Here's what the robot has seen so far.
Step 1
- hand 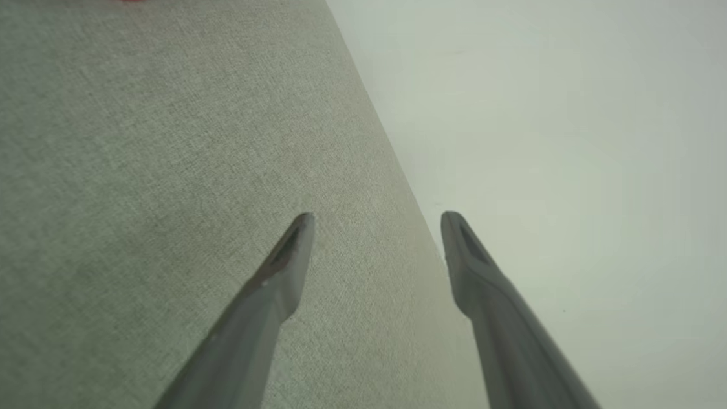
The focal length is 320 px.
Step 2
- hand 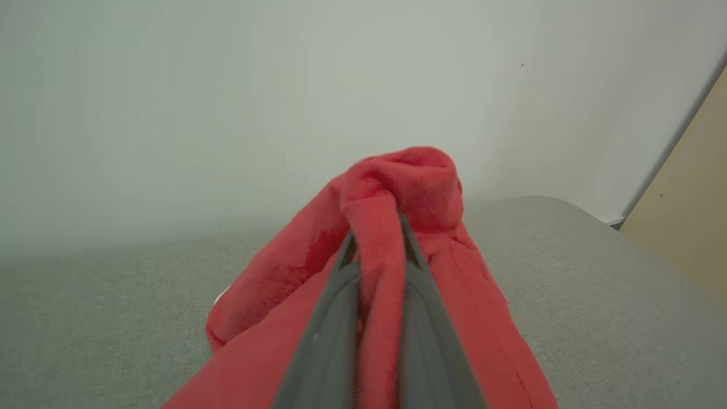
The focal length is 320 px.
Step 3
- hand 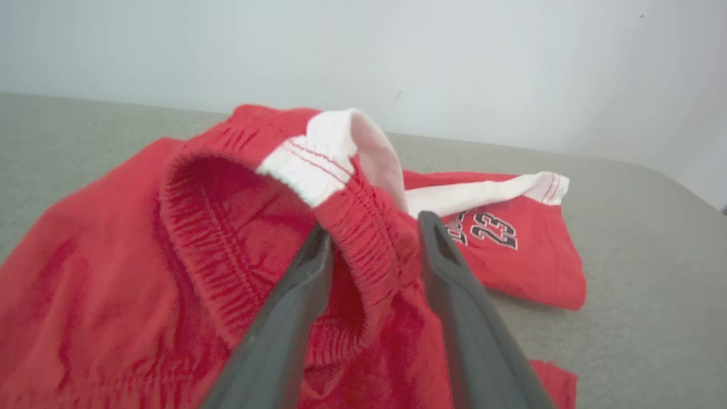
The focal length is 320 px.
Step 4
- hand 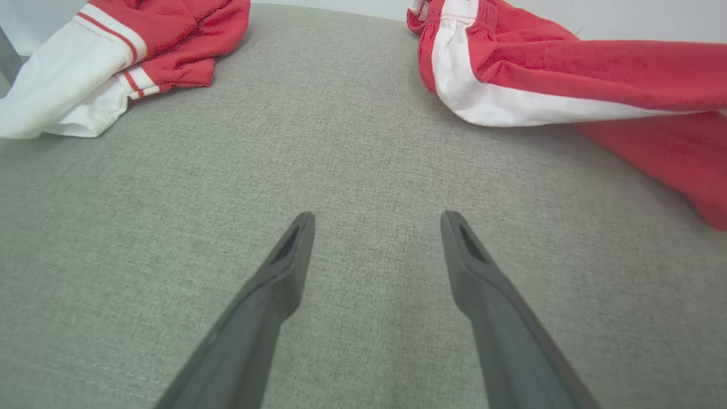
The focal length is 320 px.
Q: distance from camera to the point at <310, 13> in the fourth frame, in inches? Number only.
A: 15.6
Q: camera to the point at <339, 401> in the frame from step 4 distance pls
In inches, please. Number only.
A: 5.2
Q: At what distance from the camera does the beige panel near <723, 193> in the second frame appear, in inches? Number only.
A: 28.7
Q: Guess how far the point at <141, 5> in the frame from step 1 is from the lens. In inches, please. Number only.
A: 6.0
